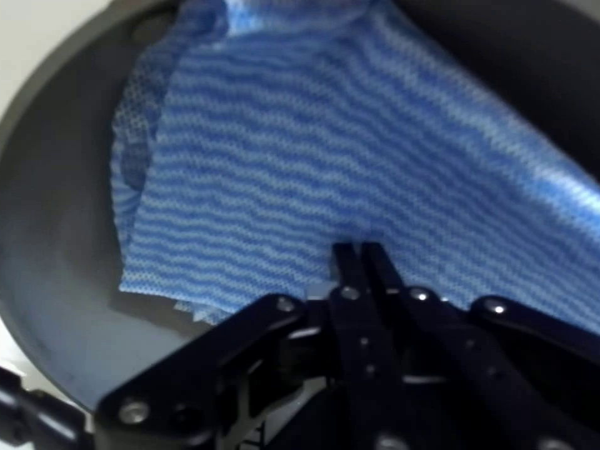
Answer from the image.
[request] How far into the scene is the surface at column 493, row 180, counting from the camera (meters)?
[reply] 0.144m
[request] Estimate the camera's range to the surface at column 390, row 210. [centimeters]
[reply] 15.7cm
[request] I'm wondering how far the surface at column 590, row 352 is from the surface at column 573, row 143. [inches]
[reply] 2.5in
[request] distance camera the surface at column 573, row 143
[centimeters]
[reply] 13.8cm
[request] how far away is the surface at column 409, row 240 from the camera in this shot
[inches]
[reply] 6.3in
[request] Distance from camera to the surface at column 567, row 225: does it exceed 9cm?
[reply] Yes
